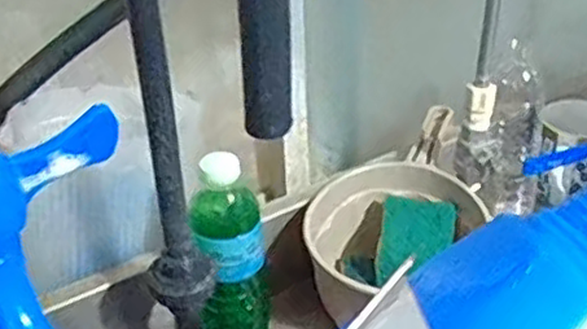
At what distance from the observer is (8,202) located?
0.280 m

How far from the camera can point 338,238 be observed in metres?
0.768

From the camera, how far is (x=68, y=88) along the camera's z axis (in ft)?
2.332

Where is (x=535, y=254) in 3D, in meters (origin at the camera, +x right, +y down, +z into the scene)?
(0.102, 0.038, 0.321)

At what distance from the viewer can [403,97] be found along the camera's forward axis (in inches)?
36.03

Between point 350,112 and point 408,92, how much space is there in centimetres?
9.2

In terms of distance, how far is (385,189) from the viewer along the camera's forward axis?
2.526 ft

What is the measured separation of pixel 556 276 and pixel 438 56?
0.960 meters

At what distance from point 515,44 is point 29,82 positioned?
18.41 inches

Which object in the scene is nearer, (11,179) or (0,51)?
(11,179)

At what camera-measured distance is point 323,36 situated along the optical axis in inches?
30.92

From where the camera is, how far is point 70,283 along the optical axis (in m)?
0.649

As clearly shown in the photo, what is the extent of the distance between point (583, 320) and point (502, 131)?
577 millimetres

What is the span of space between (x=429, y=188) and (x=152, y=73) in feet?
1.178

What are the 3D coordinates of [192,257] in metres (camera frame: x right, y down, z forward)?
(-0.076, 0.070, 0.583)

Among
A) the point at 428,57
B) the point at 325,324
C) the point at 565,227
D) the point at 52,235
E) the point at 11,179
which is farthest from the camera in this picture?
the point at 428,57

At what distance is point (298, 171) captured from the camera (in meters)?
0.830

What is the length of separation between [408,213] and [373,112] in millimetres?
187

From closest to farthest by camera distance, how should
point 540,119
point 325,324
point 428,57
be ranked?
point 325,324 < point 540,119 < point 428,57

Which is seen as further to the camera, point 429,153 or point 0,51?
point 429,153

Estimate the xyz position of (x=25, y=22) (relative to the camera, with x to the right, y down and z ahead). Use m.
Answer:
(-0.228, -0.121, 0.673)

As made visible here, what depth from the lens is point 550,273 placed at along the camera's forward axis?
0.308 m
